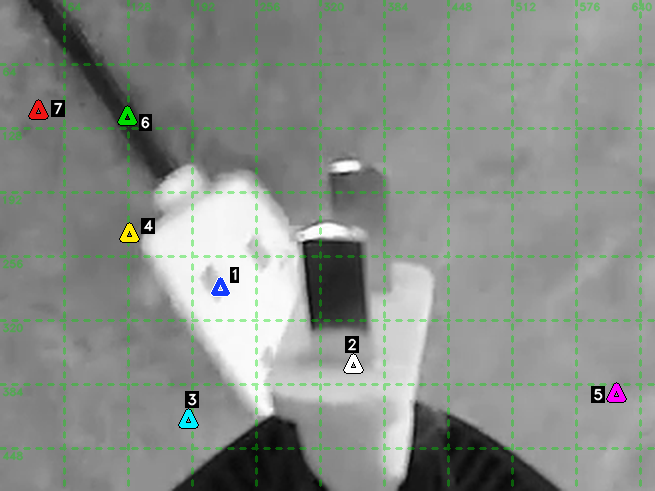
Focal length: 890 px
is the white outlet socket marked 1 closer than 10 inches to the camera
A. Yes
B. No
A.
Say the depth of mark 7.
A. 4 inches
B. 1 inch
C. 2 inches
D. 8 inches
D.
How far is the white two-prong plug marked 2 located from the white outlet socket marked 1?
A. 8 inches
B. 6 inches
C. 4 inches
C.
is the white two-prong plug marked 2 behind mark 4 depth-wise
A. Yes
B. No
B.
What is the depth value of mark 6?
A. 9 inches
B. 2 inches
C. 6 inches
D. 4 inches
A.
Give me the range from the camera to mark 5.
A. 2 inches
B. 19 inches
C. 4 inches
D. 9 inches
D.
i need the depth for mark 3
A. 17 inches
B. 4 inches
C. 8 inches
C.
